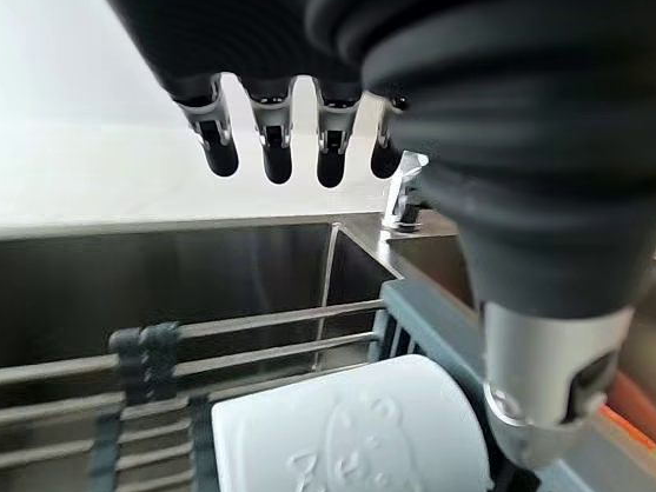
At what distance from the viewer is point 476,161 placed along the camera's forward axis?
0.176 feet

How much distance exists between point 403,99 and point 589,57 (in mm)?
26

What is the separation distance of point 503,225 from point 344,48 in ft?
0.13

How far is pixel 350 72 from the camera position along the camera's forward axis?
8.1cm

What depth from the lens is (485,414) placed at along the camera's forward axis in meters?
0.16

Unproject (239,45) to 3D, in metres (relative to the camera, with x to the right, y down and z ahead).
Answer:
(-0.018, -0.041, 0.076)

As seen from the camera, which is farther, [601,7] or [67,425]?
[67,425]

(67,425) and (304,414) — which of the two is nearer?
(304,414)

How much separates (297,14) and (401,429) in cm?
13.8

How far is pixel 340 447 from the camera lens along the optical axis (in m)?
0.13

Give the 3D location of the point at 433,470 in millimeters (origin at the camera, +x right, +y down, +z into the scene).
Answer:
(40, 84, 135)

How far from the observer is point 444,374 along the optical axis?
16.1cm

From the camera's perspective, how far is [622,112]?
0.04 metres

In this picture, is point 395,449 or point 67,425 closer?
point 395,449

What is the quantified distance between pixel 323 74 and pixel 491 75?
4.2 centimetres

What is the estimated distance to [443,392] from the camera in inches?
6.04

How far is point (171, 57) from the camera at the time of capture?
8.0 cm
